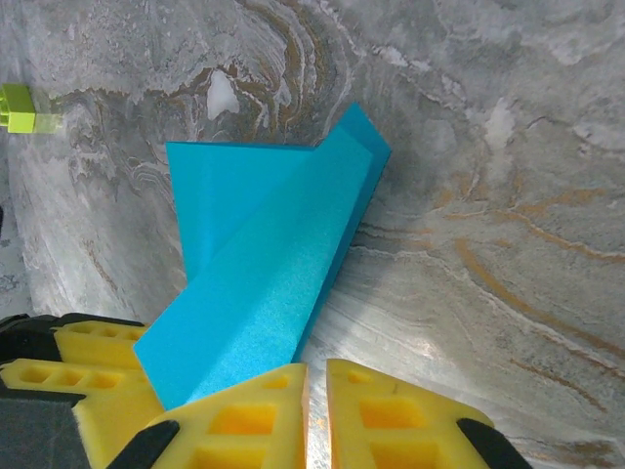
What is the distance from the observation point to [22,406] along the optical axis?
123mm

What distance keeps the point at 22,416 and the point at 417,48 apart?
16.1 centimetres

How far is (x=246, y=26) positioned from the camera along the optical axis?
13.0 centimetres

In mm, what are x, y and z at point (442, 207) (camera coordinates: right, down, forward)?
(31, -7, 92)

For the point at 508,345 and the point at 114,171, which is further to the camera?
the point at 114,171

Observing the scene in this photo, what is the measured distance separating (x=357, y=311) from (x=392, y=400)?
0.151ft

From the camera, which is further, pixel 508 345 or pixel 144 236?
pixel 144 236

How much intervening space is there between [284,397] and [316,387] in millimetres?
68

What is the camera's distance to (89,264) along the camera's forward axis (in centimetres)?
30.8

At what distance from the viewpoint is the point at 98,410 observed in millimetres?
128

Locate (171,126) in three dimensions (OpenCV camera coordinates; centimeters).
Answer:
(-6.6, -5.1, 17.7)

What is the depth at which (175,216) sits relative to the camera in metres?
0.19

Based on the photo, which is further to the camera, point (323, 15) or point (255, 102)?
point (255, 102)

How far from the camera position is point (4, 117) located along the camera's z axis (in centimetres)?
34.7

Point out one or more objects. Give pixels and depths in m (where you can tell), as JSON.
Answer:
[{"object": "worktop", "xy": [488, 195], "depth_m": 0.084}, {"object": "paper plane", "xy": [265, 283]}]

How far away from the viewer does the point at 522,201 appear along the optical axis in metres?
0.08

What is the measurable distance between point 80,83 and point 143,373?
0.21 m

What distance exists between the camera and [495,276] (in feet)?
0.28
